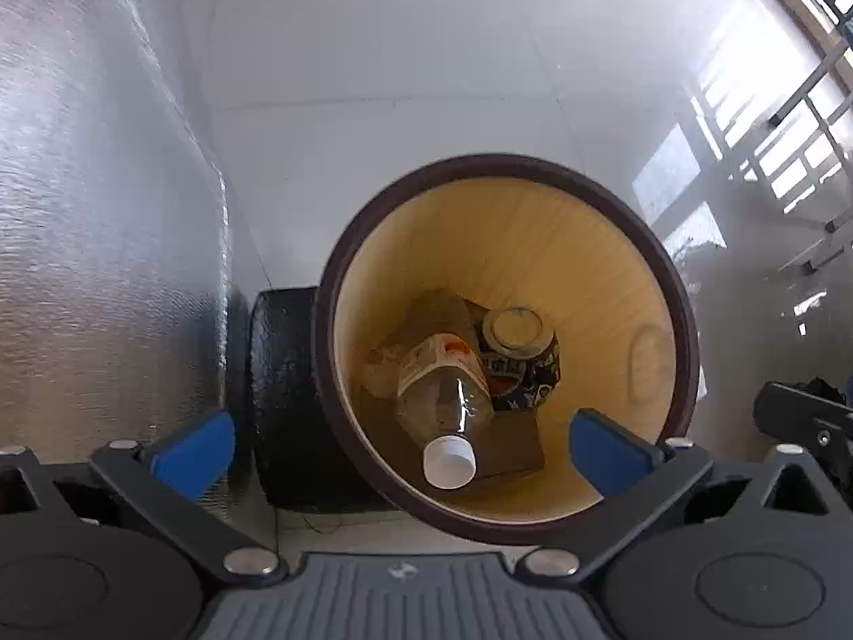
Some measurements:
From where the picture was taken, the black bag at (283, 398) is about 21.1 inches away.
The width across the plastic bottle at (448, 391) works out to 2.6 inches.
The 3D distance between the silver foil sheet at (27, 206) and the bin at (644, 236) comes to 14.3 inches.
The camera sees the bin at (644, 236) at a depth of 13.0 inches.
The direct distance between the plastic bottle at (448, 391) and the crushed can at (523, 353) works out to 5.1 inches.
